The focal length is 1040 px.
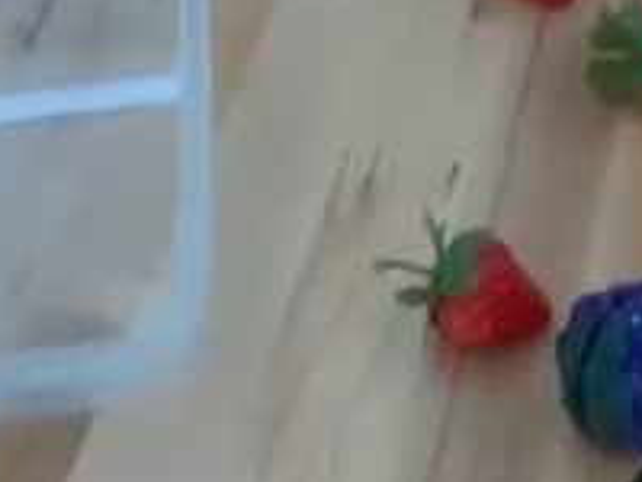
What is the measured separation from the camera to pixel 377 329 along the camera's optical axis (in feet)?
1.048

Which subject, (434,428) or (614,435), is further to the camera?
(434,428)

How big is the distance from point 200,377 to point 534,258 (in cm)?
10.6

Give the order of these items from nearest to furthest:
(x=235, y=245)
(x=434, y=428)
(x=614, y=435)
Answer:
(x=614, y=435)
(x=434, y=428)
(x=235, y=245)

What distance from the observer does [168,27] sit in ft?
1.322

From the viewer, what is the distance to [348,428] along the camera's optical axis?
303 millimetres

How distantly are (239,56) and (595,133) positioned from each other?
129mm

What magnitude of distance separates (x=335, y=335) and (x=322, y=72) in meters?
0.106

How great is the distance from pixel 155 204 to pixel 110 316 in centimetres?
4.2

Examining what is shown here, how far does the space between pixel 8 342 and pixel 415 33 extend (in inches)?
6.67

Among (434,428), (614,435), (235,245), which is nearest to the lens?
(614,435)

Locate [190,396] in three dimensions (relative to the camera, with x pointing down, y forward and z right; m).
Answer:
(0.045, 0.317, -0.036)

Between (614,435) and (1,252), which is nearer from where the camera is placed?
(614,435)

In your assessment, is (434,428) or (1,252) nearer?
(434,428)

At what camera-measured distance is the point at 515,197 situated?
338 mm

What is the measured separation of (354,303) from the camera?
1.069 feet

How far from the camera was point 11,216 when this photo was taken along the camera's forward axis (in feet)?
1.195

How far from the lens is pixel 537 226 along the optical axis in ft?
1.083

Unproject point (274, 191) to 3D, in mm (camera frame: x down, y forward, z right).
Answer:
(-16, 355, -13)

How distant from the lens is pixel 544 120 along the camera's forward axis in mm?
354

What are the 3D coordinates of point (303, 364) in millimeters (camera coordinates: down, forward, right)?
(37, 317, -4)

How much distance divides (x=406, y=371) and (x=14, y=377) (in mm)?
104

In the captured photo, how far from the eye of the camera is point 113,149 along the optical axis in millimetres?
374
